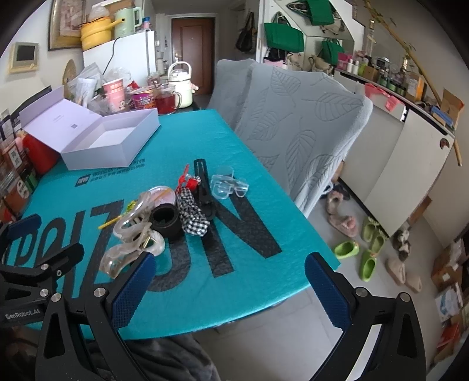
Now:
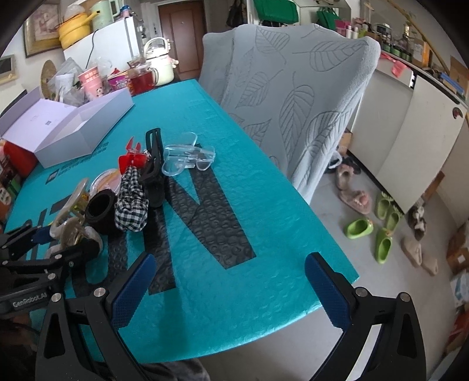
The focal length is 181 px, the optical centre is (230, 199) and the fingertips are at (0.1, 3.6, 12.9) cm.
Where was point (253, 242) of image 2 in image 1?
[279, 243]
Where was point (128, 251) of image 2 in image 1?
[189, 250]
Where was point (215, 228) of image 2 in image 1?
[254, 235]
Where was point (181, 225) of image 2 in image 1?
[230, 233]
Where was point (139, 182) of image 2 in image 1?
[196, 201]
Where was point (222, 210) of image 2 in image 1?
[257, 224]
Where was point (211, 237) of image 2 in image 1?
[253, 240]
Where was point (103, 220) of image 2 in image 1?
[170, 226]
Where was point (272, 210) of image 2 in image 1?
[288, 226]
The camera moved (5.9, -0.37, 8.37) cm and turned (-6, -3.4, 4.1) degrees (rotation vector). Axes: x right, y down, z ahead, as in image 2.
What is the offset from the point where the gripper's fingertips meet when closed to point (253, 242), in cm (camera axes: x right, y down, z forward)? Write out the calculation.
Match in image 1: (279, 243)
Lens distortion: too large to triangulate
Estimated depth ≈ 12.8 cm
Right of the camera = (x − centre x) × depth / focal length = (253 − 230) × 12.8 / 181 = 1.6 cm
Down from the camera = (y − centre y) × depth / focal length = (242 − 199) × 12.8 / 181 = 3.0 cm
From the fingertips = (right, down, depth) − fingertips = (1.6, 3.0, 12.8) − (0.1, 3.6, 12.9) = (1.5, -0.6, -0.1) cm
Would the fingertips close on that exact spot? yes
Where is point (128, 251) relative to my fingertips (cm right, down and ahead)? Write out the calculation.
Match in image 1: (189, 250)
Lens distortion: too large to triangulate
Estimated depth ≈ 14.1 cm
Right of the camera ≈ -9.3 cm
Down from the camera ≈ 4.7 cm
From the fingertips = (right, down, depth) − fingertips = (-9.3, 4.7, 14.1) − (0.1, 3.6, 12.9) = (-9.4, 1.1, 1.2) cm
Would the fingertips close on that exact spot? no
